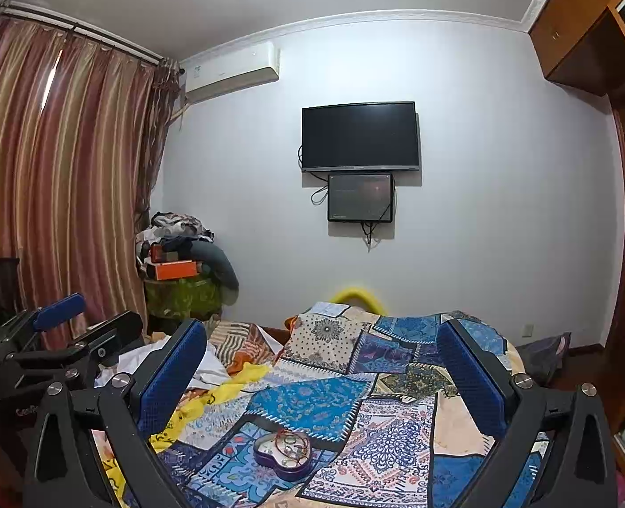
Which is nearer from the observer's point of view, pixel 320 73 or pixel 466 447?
pixel 466 447

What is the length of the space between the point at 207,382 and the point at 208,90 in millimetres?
2106

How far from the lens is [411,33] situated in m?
1.378

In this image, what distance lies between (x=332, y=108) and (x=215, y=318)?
1670 millimetres

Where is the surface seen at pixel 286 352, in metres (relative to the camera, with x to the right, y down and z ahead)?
(-0.089, 0.329, 0.870)

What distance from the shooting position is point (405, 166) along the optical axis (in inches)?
58.48

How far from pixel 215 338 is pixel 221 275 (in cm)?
69.8

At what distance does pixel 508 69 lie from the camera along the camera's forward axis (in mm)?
1200

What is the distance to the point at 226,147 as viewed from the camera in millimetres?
1920

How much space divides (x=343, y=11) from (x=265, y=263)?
2033 millimetres

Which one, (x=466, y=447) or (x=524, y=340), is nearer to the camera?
(x=466, y=447)

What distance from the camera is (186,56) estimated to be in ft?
6.180

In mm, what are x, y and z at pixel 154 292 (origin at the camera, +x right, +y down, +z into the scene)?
(-1106, 276, 1681)

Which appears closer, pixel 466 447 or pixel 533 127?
pixel 466 447

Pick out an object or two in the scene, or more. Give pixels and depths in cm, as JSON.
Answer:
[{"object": "patchwork bedspread", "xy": [310, 400], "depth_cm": 54.5}, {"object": "purple heart-shaped tin", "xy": [286, 451], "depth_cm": 37.0}]

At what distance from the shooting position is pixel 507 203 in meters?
1.367

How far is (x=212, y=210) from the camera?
2.010 metres

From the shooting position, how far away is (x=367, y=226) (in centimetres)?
166.9
